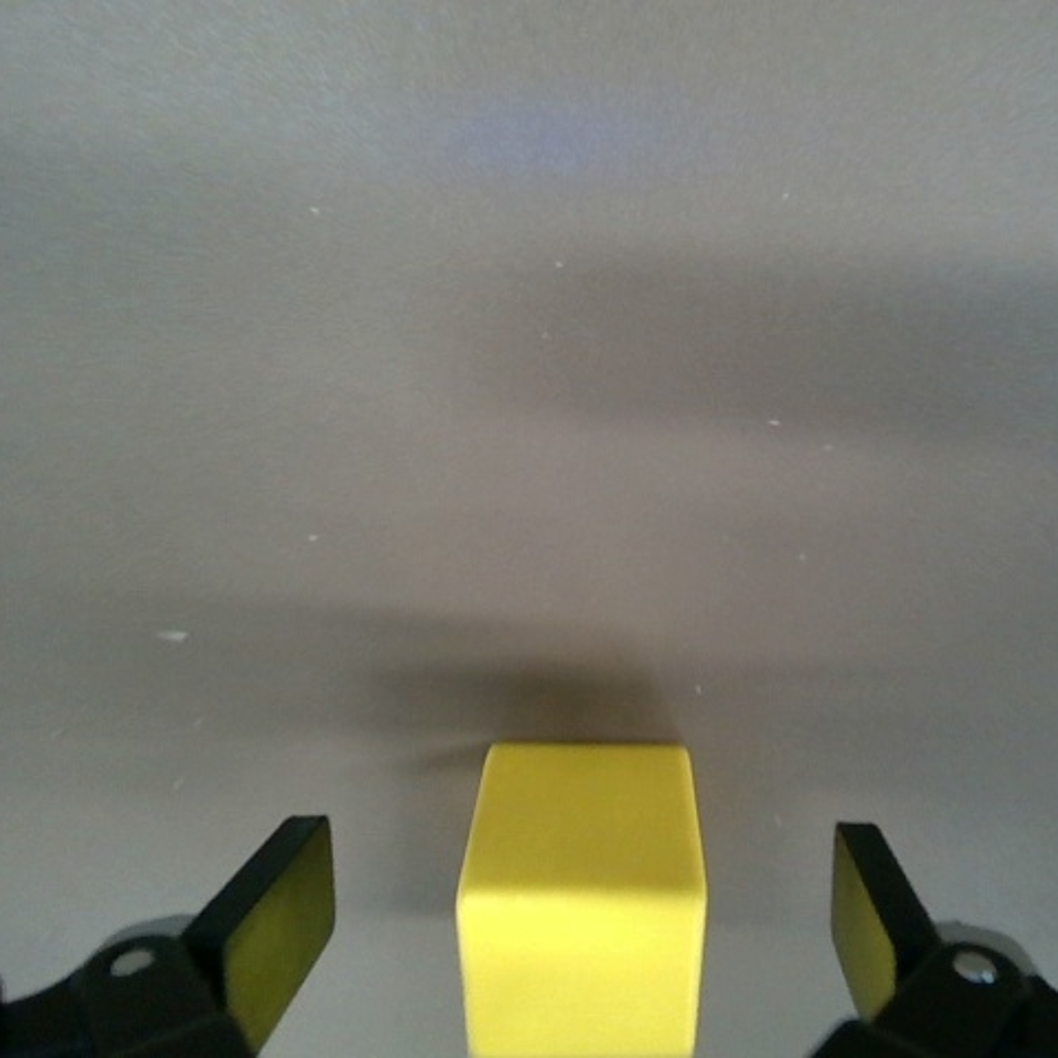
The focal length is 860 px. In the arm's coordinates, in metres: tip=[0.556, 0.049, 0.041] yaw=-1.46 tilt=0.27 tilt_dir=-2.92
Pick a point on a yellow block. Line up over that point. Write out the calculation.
Yellow block: pixel (583, 902)
Where the gripper would land: (593, 708)
Error right in the picture ≈ -0.001 m
Error up in the picture ≈ -0.013 m
Picture right, in the arm's axes = (cos(yaw), sin(yaw)) = (cos(-1.46), sin(-1.46)) = (0.111, -0.994)
Picture up, in the arm's axes = (-sin(yaw), cos(yaw)) = (0.994, 0.111)
Move = error right × picture right + error up × picture up = -0.001 × (0.111, -0.994) + (-0.013) × (0.994, 0.111) = (-0.013, 0.000) m
Goal = tip + move = (0.556, 0.049) + (-0.013, 0.000) = (0.543, 0.049) m
Distance to move = √((-0.013)² + 0.000²) = 0.013 m
Lined up already (within 0.02 m)? 0.013 < 0.02, so yes
